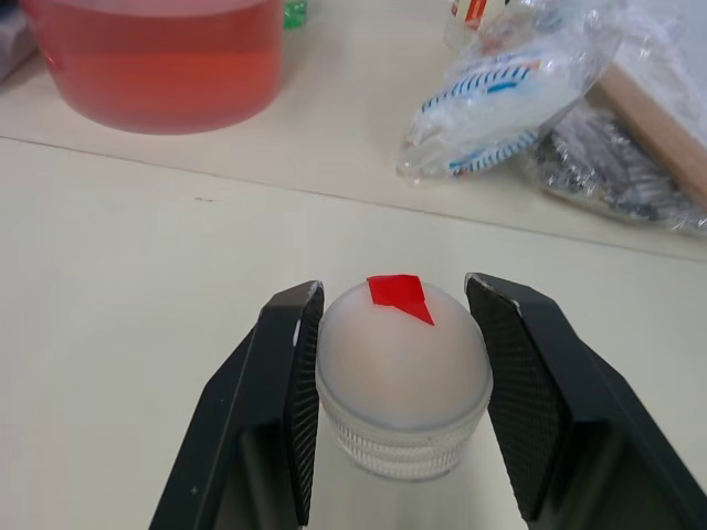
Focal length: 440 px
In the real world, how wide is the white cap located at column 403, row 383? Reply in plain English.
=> The real-world width of the white cap located at column 403, row 383 is close to 32mm.
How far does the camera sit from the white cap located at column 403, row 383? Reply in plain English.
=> The white cap located at column 403, row 383 appears at a camera distance of 77mm.
